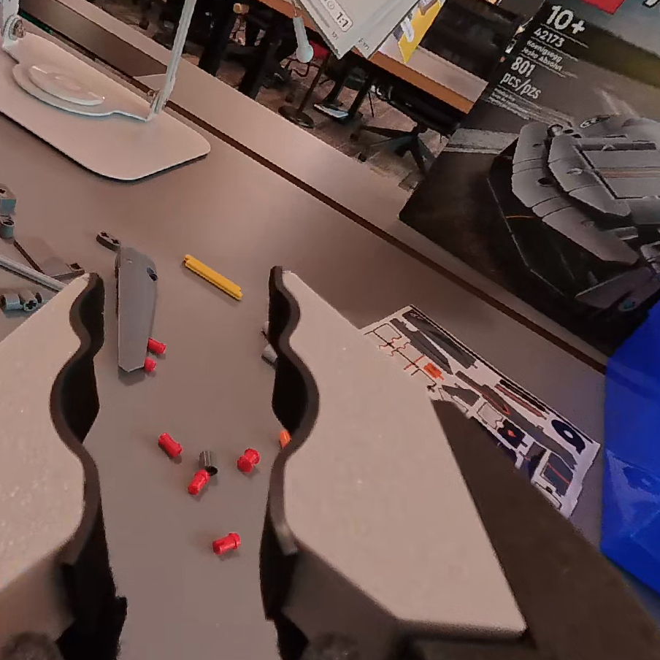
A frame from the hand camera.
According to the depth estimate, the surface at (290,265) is 0.42 meters from the camera.
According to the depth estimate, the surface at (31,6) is 0.58 meters from the camera.
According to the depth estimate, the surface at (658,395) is 0.41 meters from the camera.
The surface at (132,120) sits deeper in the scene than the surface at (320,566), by 0.40 meters.
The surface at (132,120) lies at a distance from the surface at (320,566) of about 0.48 meters.
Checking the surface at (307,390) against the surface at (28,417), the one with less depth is the surface at (28,417).
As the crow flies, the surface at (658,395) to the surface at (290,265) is 0.23 meters.
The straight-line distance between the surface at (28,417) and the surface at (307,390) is 0.04 meters.
